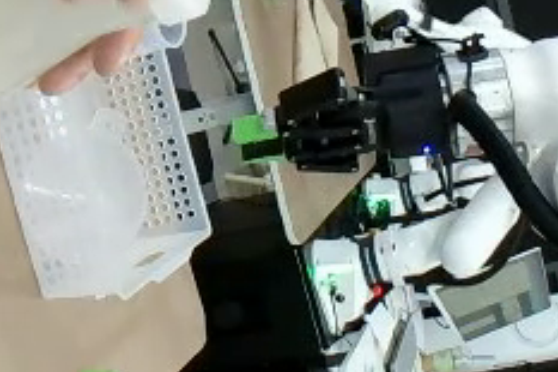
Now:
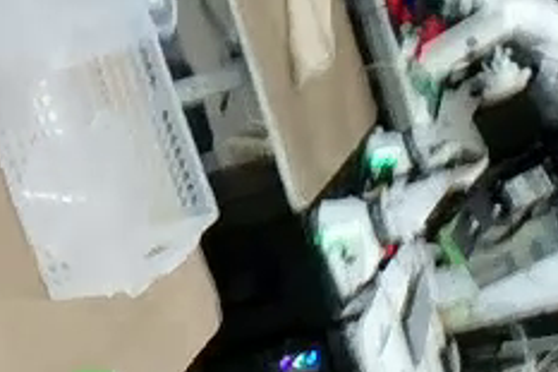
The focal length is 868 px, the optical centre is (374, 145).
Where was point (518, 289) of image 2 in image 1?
[504, 342]
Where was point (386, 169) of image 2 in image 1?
[381, 212]
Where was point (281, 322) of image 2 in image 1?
[265, 356]
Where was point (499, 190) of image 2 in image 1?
moved
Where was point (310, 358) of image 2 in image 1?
out of view
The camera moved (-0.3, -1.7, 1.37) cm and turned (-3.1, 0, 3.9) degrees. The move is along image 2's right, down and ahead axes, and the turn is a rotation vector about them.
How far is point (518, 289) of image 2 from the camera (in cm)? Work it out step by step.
Same point in image 1: (504, 342)
Lens distortion: small
Without the rotation = (504, 342) rotated by (3.1, 0, -3.9) degrees = (514, 284)
Parallax in y = 284 - 289 = -5 px, too small to triangulate
Depth ≈ 310.8 cm
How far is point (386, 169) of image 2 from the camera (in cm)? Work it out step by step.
Same point in image 1: (381, 212)
Lens distortion: small
Without the rotation = (381, 212) rotated by (3.1, 0, -3.9) degrees = (384, 164)
Parallax in y = 164 - 169 = -5 px, too small to triangulate
Depth ≈ 256.5 cm
